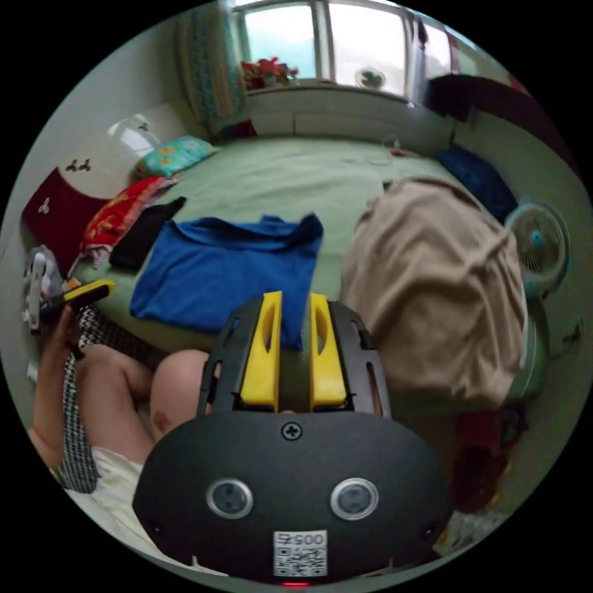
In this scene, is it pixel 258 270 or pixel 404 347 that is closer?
pixel 404 347

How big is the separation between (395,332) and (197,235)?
1.785 feet

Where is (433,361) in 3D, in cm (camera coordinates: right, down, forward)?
(14.0, 6.3, 14.0)

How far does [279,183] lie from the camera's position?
0.566 m

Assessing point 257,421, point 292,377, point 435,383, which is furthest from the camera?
point 292,377

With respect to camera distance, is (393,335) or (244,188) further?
(244,188)

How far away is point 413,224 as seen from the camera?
0.611 feet

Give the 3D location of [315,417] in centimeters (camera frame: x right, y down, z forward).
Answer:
(0.6, 3.7, 4.8)

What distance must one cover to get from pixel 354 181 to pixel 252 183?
40.2cm

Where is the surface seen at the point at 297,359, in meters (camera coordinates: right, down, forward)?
(-0.002, 0.102, 0.294)

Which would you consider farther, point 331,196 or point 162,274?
point 331,196

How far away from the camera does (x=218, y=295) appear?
34.4 centimetres

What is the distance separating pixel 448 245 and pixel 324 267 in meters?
0.243

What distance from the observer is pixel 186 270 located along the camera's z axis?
392mm

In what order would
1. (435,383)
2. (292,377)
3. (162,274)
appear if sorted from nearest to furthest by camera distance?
(435,383) < (292,377) < (162,274)

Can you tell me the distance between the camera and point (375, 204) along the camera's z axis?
0.279 metres

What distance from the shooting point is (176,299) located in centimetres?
36.3

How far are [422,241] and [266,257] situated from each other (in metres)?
0.317

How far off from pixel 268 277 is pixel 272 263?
3.8cm

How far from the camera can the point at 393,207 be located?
21.7 cm

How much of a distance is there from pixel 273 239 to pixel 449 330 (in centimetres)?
39.2

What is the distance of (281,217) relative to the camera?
0.462 m

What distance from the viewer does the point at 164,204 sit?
0.569 metres
